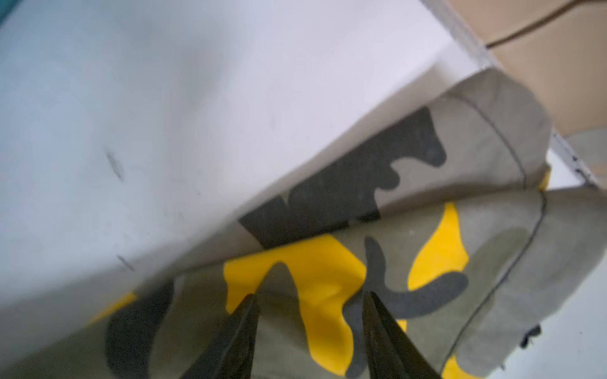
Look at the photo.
Prompt: Give me the range from the camera to point (x=292, y=118).
Response: 11.1 centimeters

Prompt: Which is the closer of the two, point (x=555, y=83) or point (x=242, y=321)?
Response: Point (x=242, y=321)

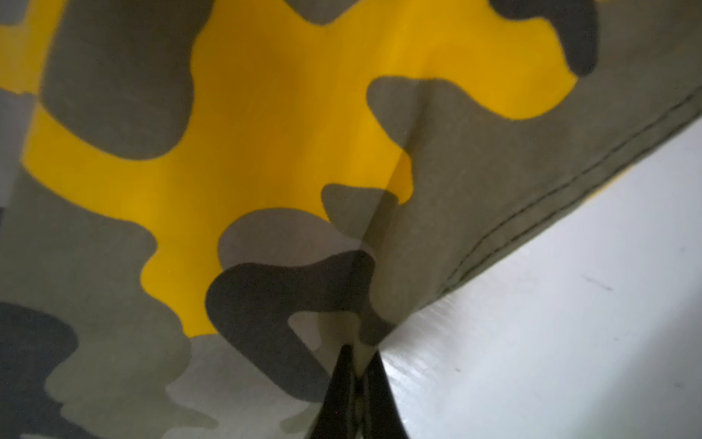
Prompt: Give me the range from the camera to point (x=78, y=77).
Response: 7.0 centimeters

Prompt: Which is the closer of the two, point (x=530, y=362) or point (x=637, y=117)?
Response: Point (x=637, y=117)

